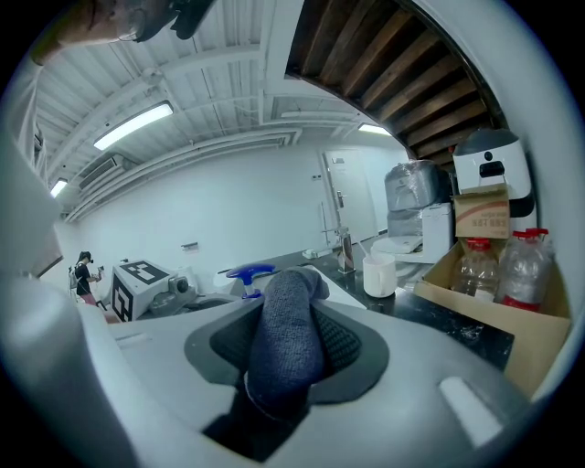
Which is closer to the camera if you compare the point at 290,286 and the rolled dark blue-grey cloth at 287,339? the rolled dark blue-grey cloth at 287,339
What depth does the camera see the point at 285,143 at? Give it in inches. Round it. 94 in
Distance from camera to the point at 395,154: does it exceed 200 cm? yes
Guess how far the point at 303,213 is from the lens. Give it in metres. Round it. 2.53 m
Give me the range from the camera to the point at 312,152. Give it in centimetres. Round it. 255 cm
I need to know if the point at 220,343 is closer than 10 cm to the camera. yes
